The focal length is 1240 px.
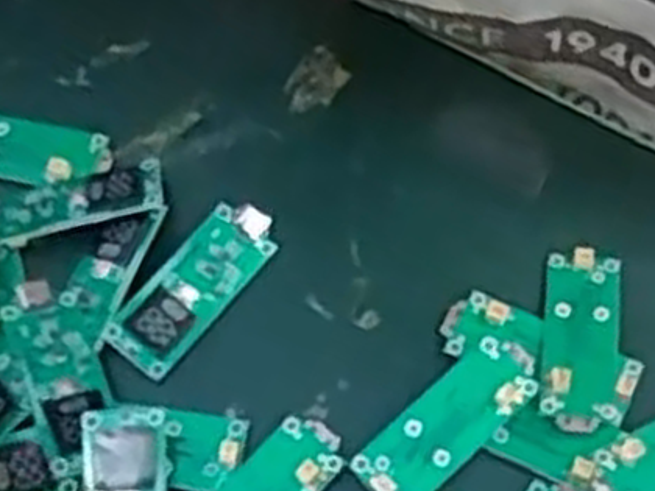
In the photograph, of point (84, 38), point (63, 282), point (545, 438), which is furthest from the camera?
point (84, 38)

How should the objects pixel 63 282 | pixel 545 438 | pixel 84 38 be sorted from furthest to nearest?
1. pixel 84 38
2. pixel 63 282
3. pixel 545 438

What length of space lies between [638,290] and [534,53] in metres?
0.080

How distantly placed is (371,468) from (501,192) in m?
0.087

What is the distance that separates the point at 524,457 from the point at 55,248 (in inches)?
5.33

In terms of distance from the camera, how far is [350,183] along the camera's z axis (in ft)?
1.135

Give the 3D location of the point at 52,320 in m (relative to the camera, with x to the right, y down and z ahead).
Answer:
(-0.069, 0.019, 0.321)

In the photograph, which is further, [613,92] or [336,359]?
[613,92]

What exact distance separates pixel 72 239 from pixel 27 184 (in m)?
0.023

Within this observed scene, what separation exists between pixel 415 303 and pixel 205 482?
71 mm

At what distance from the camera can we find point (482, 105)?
0.351m

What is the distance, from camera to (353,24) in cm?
36.5

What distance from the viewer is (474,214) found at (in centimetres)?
33.6

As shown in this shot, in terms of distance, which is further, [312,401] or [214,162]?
[214,162]

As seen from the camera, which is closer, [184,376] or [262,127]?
[184,376]

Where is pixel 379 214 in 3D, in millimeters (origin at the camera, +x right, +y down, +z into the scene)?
(14, -9, 341)

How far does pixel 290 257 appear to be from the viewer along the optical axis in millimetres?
336

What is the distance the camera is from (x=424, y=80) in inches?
14.05

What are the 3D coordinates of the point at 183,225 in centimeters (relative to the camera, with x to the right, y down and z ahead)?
(-3.8, -0.5, 33.8)

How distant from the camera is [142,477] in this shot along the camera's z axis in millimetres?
299

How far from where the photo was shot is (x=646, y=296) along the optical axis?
0.320 meters

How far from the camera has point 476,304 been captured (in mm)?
320

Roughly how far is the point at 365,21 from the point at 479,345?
109 millimetres
